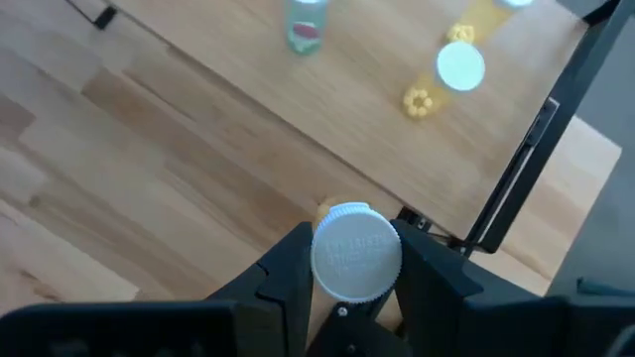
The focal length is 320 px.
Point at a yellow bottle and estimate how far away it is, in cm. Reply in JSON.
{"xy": [479, 30], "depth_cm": 21.5}
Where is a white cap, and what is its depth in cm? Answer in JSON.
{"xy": [355, 247], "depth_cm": 9.0}
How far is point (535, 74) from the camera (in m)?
0.238
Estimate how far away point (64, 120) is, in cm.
34.0
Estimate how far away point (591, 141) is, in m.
0.405
